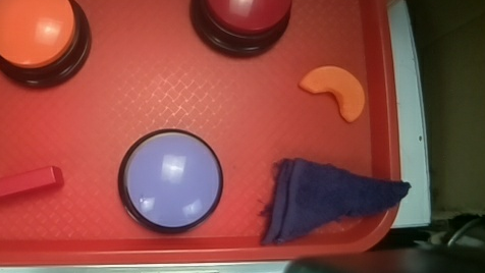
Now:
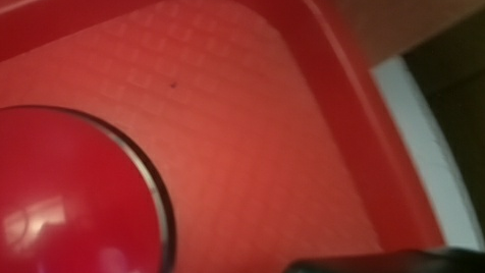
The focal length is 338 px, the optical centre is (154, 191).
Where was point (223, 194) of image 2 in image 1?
[309, 28]
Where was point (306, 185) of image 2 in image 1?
[343, 40]
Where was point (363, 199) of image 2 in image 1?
[365, 55]
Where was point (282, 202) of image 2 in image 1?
[331, 41]
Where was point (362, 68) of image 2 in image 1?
[380, 0]
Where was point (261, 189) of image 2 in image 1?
[324, 33]
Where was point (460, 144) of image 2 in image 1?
[425, 63]
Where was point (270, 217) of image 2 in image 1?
[324, 44]
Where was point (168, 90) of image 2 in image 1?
out of view
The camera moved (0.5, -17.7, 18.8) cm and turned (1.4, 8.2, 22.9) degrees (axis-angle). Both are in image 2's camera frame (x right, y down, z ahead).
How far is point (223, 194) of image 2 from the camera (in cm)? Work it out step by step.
Match in image 1: (309, 28)
Lens distortion: too large to triangulate
Depth ≈ 12.5 cm
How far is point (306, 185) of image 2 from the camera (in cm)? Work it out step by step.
Match in image 1: (343, 40)
Lens distortion: too large to triangulate
Depth ≈ 12.9 cm
